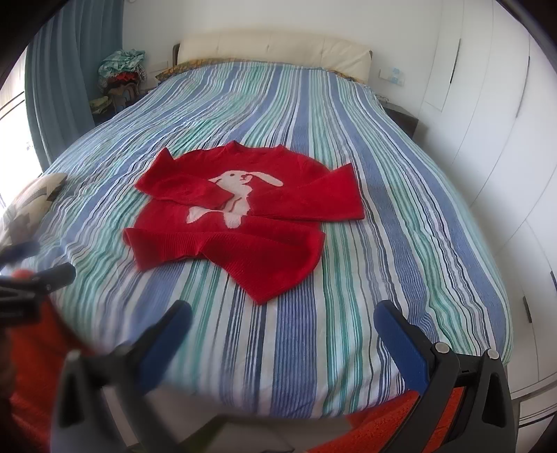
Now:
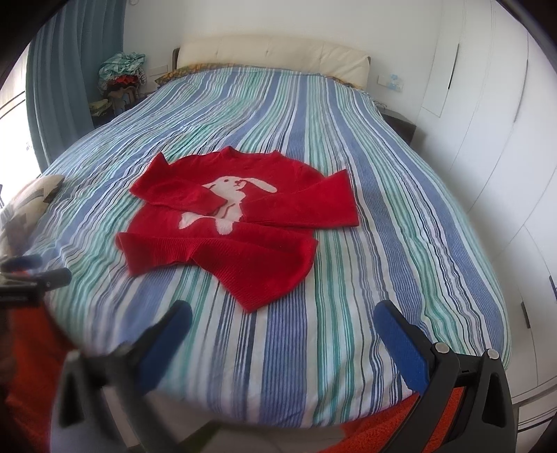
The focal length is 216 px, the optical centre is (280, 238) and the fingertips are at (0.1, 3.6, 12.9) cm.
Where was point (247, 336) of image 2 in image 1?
[258, 328]
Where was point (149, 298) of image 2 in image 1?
[158, 293]
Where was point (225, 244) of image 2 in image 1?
[234, 238]
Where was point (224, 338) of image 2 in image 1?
[235, 331]
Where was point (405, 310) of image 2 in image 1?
[410, 301]
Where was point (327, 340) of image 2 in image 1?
[336, 331]
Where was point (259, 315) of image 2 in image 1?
[270, 307]
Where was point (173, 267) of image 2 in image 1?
[182, 262]
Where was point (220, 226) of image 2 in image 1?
[228, 220]
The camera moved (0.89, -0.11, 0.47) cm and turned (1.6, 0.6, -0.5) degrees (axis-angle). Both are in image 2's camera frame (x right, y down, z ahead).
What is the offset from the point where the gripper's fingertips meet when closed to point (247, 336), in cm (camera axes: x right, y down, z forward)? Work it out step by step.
Same point in image 1: (258, 328)
Lens distortion: small
Without the rotation = (258, 328) rotated by (-1.6, -0.6, 0.5) degrees = (255, 335)
Shift in x = 255 - 247 = 8 px, too small to triangulate
Depth ≈ 23.7 cm
Right of the camera ≈ -4.0 cm
Down from the camera ≈ 11.6 cm
Offset = (right, down, depth) - fingertips = (-4.0, 11.6, 23.7) - (0.1, 3.6, 12.9) = (-4.1, 8.0, 10.8) cm
Between the fingers? no
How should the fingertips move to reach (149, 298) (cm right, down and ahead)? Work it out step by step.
Same point in image 1: (158, 293)
Lens distortion: too large to triangulate
Depth ≈ 24.7 cm
Right of the camera ≈ -18.0 cm
Down from the camera ≈ 8.2 cm
Offset = (right, down, depth) - fingertips = (-18.0, 8.2, 24.7) - (0.1, 3.6, 12.9) = (-18.1, 4.6, 11.8) cm
Between the fingers? no
